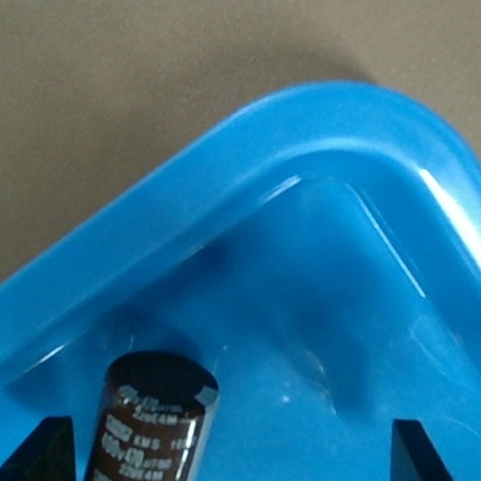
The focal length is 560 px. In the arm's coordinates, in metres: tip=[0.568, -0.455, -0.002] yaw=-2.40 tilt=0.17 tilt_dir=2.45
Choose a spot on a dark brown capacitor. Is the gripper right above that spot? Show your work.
Dark brown capacitor: at (148, 451)
Going straight down, the gripper lands at: (232, 448)
Gap right in the image ~ -0.019 m
Gap up in the image ~ 0.021 m
Image right, in the arm's axes = (cos(yaw), sin(yaw)) = (cos(-2.40), sin(-2.40)) = (-0.737, -0.675)
Image up, in the arm's axes = (-sin(yaw), cos(yaw)) = (0.675, -0.737)
Move = gap right * image right + gap up * image up = -0.019 * (-0.737, -0.675) + 0.021 * (0.675, -0.737) = (0.028, -0.003) m
New position = tip + move = (0.568, -0.455) + (0.028, -0.003) = (0.596, -0.458) m
Length of the move = sqrt(0.028**2 + (-0.003)**2) = 0.028 m
Lined up (within 0.02 m)? 0.028 >= 0.02, so no
